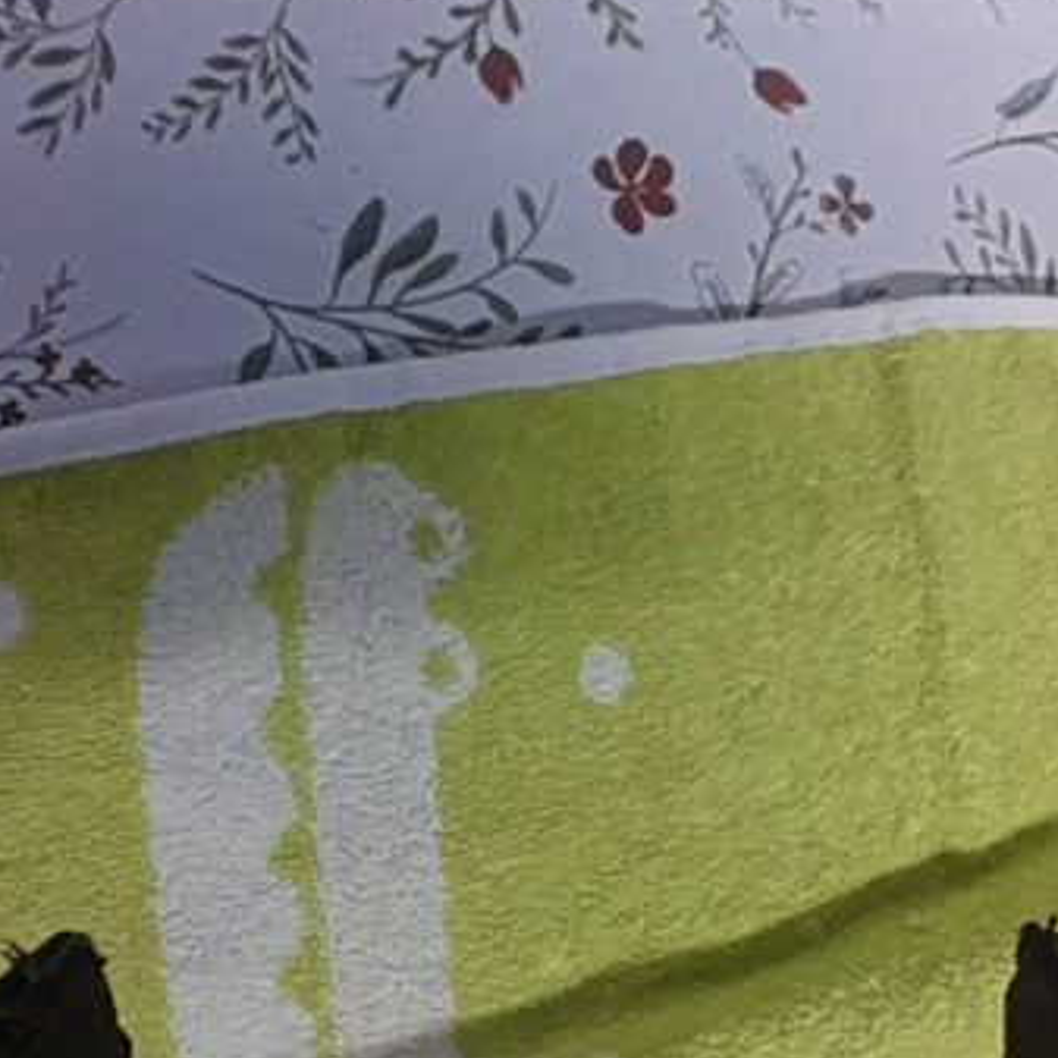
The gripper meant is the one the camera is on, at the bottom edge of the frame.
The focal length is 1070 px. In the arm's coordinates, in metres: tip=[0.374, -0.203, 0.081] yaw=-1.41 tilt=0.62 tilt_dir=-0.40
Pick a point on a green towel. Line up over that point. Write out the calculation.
Green towel: pixel (550, 764)
Where the gripper would land: (396, 820)
Gap right in the picture ~ 0.026 m
Gap up in the picture ~ 0.008 m
Picture right, in the arm's axes = (cos(yaw), sin(yaw)) = (cos(-1.41), sin(-1.41)) = (0.160, -0.987)
Picture up, in the arm's axes = (-sin(yaw), cos(yaw)) = (0.987, 0.160)
Move = gap right * picture right + gap up * picture up = 0.026 * (0.160, -0.987) + 0.008 * (0.987, 0.160) = (0.012, -0.024) m
New position = tip + move = (0.374, -0.203) + (0.012, -0.024) = (0.386, -0.227) m
Length of the move = sqrt(0.012**2 + (-0.024)**2) = 0.027 m
Already lined up (within 0.02 m)? 0.027 >= 0.02, so no
